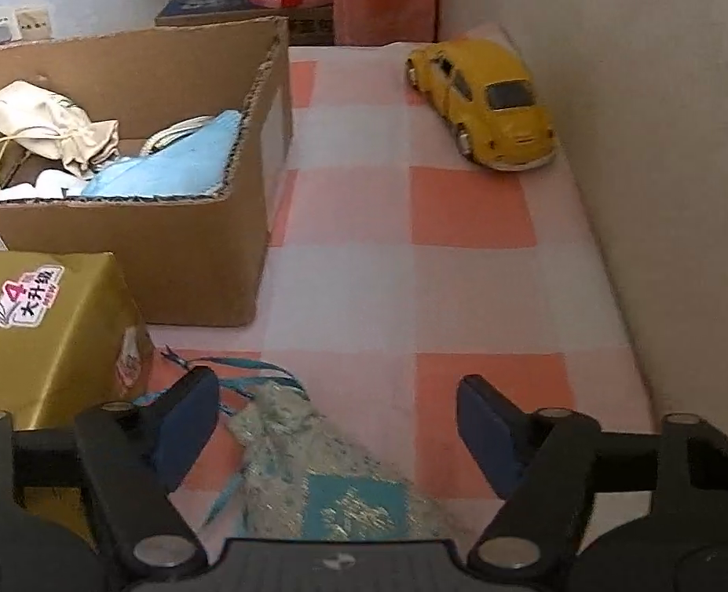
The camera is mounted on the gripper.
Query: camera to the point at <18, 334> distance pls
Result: 142mm
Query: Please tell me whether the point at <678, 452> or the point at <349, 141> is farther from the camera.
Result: The point at <349, 141>
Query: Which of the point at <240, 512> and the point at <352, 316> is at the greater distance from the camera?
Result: The point at <352, 316>
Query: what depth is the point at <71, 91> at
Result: 275mm
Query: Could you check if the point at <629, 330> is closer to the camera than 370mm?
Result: Yes
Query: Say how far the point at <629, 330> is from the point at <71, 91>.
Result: 298mm
